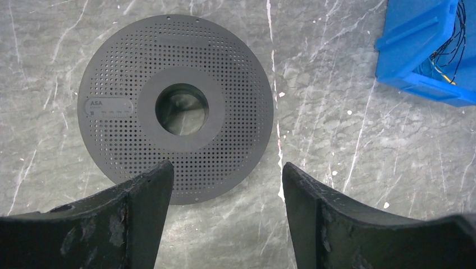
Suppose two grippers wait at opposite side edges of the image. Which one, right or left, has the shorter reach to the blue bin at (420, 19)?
right
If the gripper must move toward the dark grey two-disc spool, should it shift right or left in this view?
left
